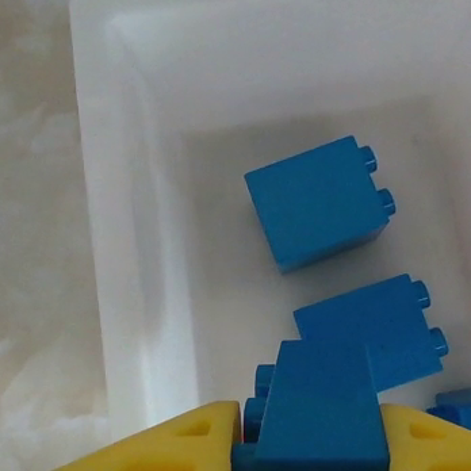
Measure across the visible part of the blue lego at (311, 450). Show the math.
True size: about 1.8 cm
Opposite edges: (255, 450), (387, 450)
Size in the image = 387 - 255 = 132 px
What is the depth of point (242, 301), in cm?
19.7
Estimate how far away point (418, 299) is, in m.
0.166
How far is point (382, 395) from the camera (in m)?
0.190
